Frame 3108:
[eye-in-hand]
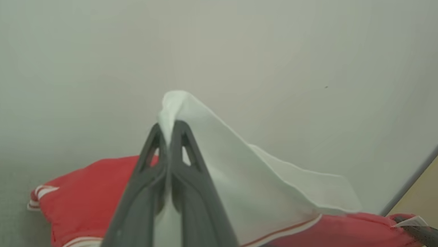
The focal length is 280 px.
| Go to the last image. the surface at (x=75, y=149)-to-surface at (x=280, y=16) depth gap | 102 mm |
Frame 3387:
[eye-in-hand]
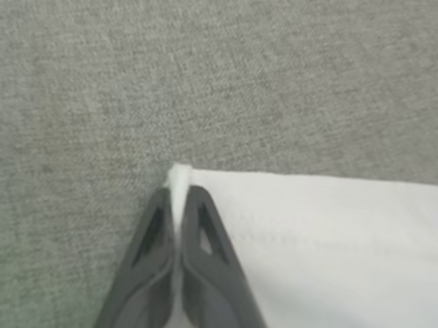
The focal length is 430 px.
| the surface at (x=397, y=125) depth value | 117 mm |
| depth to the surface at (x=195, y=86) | 105 mm |
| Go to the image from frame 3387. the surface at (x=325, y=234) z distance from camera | 107 mm |
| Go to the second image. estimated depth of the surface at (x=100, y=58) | 101 mm |
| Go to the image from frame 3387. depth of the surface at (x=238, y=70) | 110 mm |
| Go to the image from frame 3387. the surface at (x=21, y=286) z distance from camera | 79 mm |
